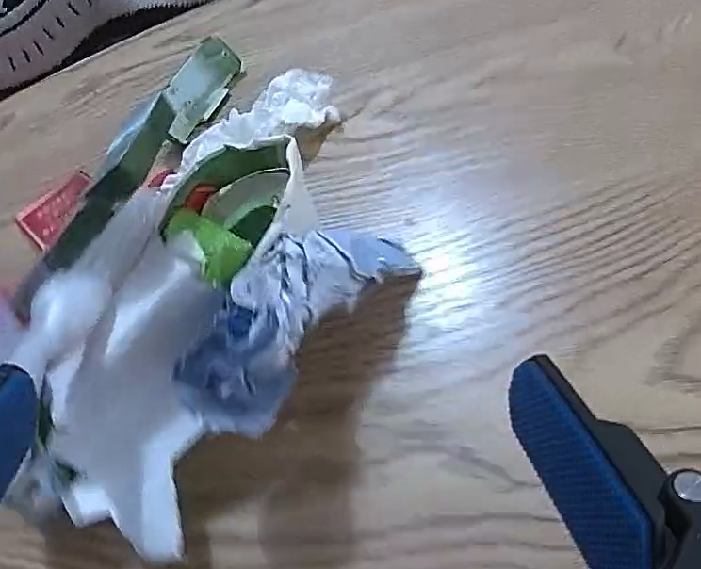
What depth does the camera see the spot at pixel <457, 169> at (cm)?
~27.7 centimetres
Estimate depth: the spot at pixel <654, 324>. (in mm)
~210 millimetres
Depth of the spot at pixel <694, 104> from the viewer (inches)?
~10.0 inches
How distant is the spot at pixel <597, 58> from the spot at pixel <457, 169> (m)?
~0.112 metres
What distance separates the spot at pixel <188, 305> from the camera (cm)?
~19.8 centimetres
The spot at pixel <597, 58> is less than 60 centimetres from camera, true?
Yes
